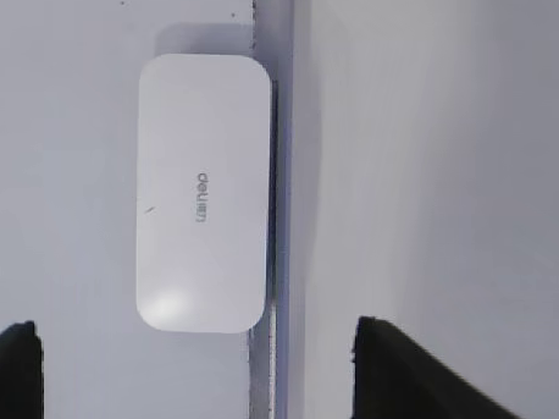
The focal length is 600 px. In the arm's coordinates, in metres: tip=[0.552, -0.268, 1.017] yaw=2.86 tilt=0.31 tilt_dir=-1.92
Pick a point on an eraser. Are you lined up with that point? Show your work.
Eraser: at (203, 193)
Going straight down, the gripper lands at: (182, 246)
Error right in the image: about 0.010 m
Error up in the image: about 0.025 m
Image right, in the arm's axes = (cos(yaw), sin(yaw)) = (cos(2.86), sin(2.86)) = (-0.961, 0.278)
Image up, in the arm's axes = (-sin(yaw), cos(yaw)) = (-0.278, -0.961)
Move = error right * image right + error up * image up = 0.010 * (-0.961, 0.278) + 0.025 * (-0.278, -0.961) = (-0.017, -0.021) m
New position = tip + move = (0.552, -0.268) + (-0.017, -0.021) = (0.535, -0.289) m
Distance to move = sqrt((-0.017)^2 + (-0.021)^2) = 0.027 m
Lined up (within 0.02 m)? 0.027 >= 0.02, so no
